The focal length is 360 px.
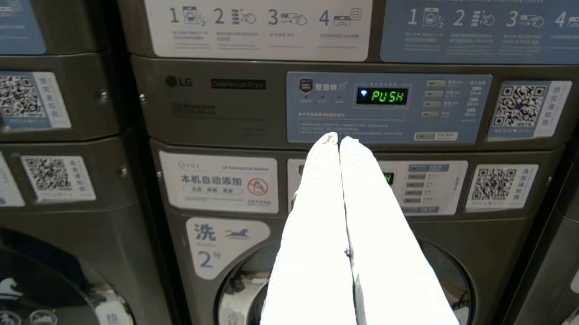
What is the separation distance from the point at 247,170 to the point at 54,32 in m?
0.317

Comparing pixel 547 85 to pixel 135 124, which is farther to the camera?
pixel 135 124

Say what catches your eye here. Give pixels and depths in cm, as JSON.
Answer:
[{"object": "control panel", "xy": [388, 108], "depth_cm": 50.1}]

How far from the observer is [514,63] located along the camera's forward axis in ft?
1.542

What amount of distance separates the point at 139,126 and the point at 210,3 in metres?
0.265

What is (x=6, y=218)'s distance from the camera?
0.644 m

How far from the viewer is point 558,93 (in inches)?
19.39

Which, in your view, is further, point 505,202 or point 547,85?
point 505,202

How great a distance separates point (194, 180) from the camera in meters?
0.587

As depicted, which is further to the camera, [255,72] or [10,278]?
[10,278]

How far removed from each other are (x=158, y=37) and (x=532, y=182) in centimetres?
59.9

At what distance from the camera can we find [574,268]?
2.042 ft

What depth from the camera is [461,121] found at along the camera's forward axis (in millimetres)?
510

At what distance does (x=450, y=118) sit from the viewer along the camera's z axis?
0.507 metres

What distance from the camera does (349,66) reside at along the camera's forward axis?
477 millimetres

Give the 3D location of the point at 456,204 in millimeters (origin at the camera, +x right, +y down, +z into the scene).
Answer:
(276, 70, 584)

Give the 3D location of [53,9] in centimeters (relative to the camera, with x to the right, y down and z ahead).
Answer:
(-30.5, -19.9, 48.8)

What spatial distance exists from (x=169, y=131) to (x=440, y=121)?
1.295 feet
